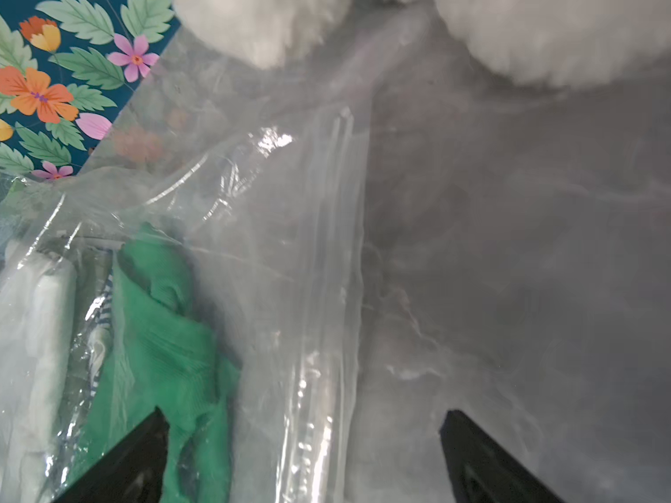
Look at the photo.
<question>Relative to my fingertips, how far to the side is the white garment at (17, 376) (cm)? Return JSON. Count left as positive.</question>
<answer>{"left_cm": 26.8}</answer>
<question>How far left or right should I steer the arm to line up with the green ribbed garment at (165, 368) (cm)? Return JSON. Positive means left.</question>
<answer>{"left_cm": 9.3}</answer>
